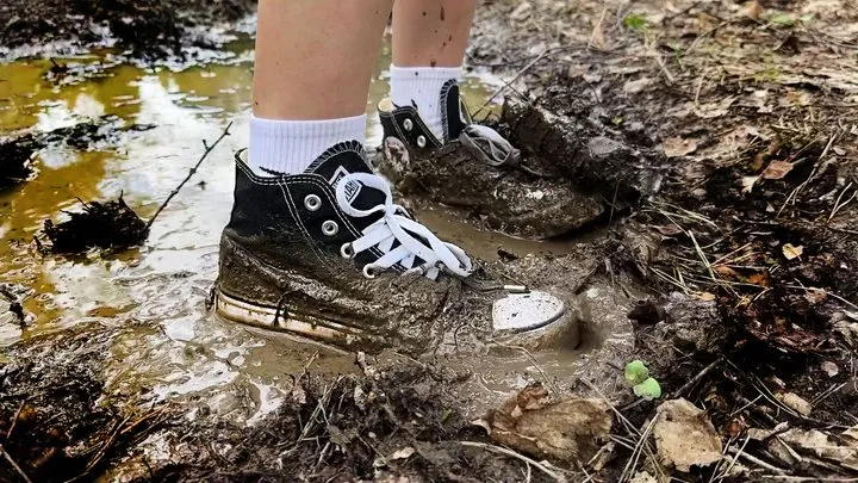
the stick seen at (190,173) depth estimate: 928 mm
true length of the black high-top sneaker seen at (366,267): 257 mm
the white sock seen at (297,142) z distance from camera: 691 mm
width (the stick seen at (190,173)): 5 mm
camera depth of the white shoelace seen at (399,234): 731 mm
the black high-top sneaker seen at (366,267) grip opening: 118 mm
